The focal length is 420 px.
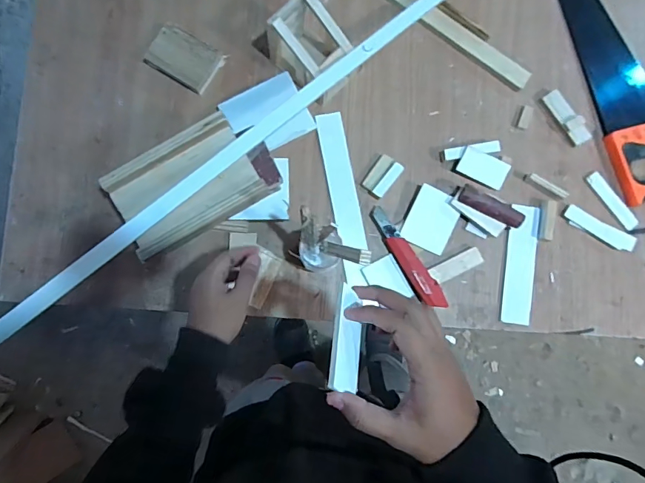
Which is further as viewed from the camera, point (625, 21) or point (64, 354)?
point (64, 354)

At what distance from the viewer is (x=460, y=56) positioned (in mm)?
728

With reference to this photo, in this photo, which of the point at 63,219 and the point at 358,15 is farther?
the point at 358,15

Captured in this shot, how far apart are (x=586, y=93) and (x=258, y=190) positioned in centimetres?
56.6

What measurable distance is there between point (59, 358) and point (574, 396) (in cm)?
171.6

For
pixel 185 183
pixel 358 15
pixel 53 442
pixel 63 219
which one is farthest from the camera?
pixel 53 442

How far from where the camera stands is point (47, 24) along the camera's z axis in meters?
0.696

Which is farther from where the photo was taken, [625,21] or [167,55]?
[625,21]

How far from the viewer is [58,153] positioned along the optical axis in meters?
0.680

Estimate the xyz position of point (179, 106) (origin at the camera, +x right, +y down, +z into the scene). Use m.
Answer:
(-0.252, -0.236, 0.715)

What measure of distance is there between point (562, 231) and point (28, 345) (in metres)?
1.576

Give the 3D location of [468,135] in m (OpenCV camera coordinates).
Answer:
(0.238, -0.175, 0.717)

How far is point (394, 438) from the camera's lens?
0.318 metres

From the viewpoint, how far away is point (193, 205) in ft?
1.890

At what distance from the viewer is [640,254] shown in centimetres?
70.2

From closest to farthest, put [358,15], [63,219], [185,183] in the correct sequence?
[185,183] → [63,219] → [358,15]

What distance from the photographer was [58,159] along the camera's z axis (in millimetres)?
680

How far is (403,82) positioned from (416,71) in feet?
0.095

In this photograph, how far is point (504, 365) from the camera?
4.664ft

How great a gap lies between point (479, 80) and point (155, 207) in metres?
0.558

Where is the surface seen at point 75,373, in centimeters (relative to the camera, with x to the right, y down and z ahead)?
(-86.0, 45.9, 138.0)

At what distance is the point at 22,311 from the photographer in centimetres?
47.8

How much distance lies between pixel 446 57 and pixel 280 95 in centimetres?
28.9
